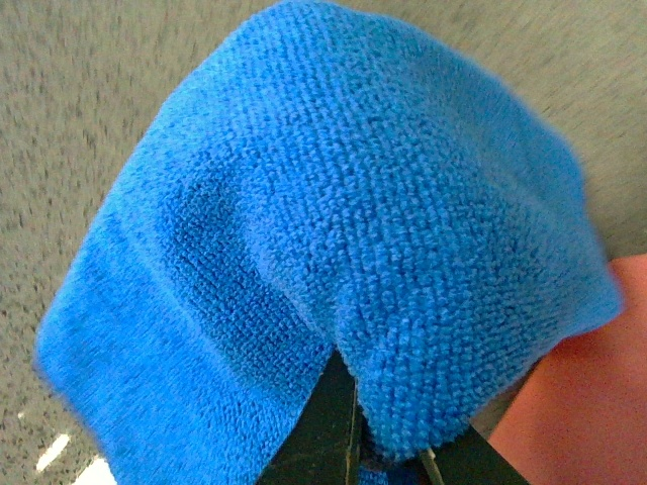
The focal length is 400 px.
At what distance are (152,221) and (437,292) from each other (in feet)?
0.217

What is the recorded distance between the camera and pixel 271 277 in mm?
81

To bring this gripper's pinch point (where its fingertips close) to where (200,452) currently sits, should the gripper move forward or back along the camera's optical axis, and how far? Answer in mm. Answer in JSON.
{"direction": "forward", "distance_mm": 22}

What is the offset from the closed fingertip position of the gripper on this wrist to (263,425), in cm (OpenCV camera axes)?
(-2.4, 2.4, 0.5)

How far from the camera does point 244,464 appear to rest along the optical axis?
0.110 m

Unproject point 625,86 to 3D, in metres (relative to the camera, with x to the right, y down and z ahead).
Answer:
(0.193, -0.103, 0.255)

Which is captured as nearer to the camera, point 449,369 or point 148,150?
point 449,369

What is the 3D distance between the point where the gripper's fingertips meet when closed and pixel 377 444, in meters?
0.035

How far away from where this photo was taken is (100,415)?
0.141 m

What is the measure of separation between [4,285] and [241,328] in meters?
0.142

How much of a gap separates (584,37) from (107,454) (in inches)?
13.35

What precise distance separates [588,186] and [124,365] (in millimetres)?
264

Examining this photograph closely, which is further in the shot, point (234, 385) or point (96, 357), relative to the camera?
point (96, 357)

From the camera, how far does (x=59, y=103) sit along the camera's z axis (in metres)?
0.192

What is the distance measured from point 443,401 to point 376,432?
1.2 cm

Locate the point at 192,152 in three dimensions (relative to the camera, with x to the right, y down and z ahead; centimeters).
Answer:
(-2.8, -2.1, 8.7)

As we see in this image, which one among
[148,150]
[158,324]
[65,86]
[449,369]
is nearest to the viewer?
[449,369]

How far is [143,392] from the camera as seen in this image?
0.134 meters

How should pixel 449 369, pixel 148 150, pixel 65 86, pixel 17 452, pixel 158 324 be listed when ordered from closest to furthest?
pixel 449 369
pixel 148 150
pixel 158 324
pixel 17 452
pixel 65 86

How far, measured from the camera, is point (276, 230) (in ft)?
0.252

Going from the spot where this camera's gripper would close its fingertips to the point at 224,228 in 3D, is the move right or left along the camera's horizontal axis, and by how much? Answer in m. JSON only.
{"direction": "left", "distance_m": 0.030}

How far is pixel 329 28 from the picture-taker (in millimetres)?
82

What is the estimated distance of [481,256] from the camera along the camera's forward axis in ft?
0.222

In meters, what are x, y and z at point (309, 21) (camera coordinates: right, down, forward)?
(-0.003, -0.047, 0.083)

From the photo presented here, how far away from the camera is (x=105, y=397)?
13.9cm

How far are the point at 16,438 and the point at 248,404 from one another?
0.420 feet

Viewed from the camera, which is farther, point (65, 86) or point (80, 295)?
point (65, 86)
